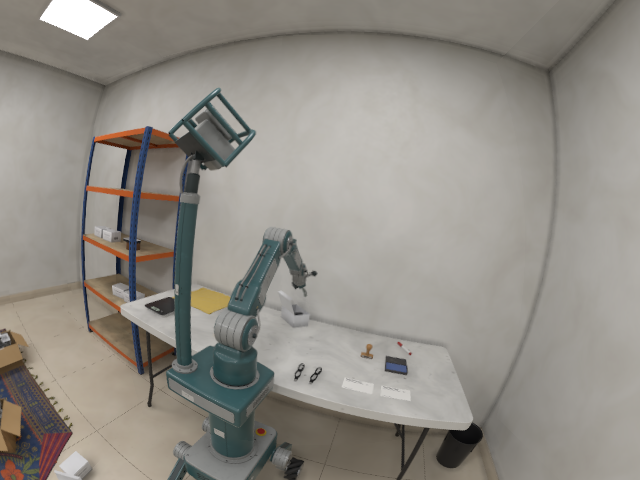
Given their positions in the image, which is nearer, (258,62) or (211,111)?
(211,111)

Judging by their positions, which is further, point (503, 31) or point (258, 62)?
point (258, 62)

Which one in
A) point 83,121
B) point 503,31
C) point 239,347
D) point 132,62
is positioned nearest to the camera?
point 239,347

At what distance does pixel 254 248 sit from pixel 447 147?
4.399 feet

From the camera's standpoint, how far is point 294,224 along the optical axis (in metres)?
1.575

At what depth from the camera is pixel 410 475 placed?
3.402 ft

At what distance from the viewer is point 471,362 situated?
133.6cm

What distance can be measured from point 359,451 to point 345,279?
113.4cm

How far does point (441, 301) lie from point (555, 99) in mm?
1579

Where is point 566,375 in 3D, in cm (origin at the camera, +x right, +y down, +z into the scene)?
(118.0, 64.9, 72.5)

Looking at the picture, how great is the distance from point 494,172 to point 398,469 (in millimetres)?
1862

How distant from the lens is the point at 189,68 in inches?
68.81

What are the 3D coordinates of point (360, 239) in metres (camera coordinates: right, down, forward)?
(0.231, -0.003, 1.479)

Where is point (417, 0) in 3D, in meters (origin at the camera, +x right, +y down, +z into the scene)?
(0.545, -1.339, 0.949)

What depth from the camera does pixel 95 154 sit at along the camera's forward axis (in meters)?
2.181

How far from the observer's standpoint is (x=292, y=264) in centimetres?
116.1

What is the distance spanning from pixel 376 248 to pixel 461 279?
0.538m

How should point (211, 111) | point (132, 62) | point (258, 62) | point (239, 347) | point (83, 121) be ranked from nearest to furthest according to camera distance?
point (211, 111)
point (239, 347)
point (258, 62)
point (132, 62)
point (83, 121)

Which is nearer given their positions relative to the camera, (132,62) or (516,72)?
(516,72)

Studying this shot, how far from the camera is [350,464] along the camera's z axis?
1.139 metres

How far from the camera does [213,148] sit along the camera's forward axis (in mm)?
644

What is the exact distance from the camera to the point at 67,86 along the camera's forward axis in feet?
5.333

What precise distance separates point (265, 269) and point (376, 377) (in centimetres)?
68.6
